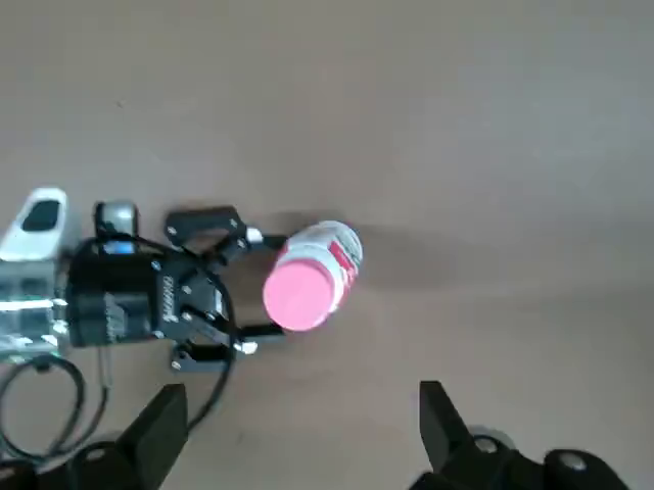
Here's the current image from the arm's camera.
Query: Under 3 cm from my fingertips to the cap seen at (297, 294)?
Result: No.
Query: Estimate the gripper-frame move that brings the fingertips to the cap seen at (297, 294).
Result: Left: 0.9 cm; up: 2.1 cm; forward: 6.6 cm.
